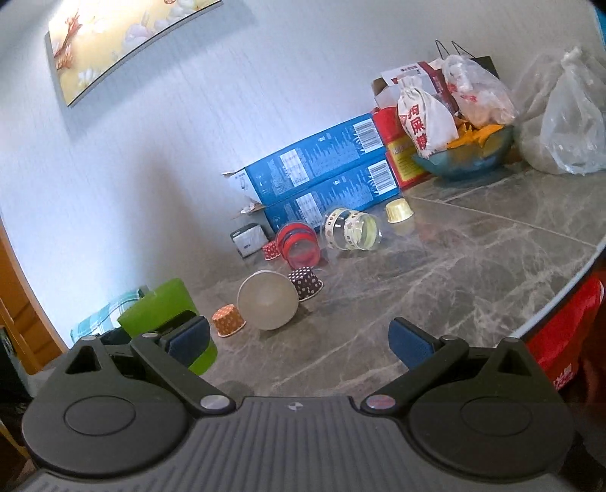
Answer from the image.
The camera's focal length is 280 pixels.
How much more distant than the spot at (411, 220) is the spot at (122, 50), in cm?
21.6 cm
What distance separates the spot at (493, 79) from the camera, in cm?
36.0 cm
Please compute the straight-line distance between the spot at (222, 156) and the spot at (493, 79). In cm, please.
76.2 cm
Check if the spot at (222, 156) is closer to camera than the spot at (217, 481). Answer yes or no.
No
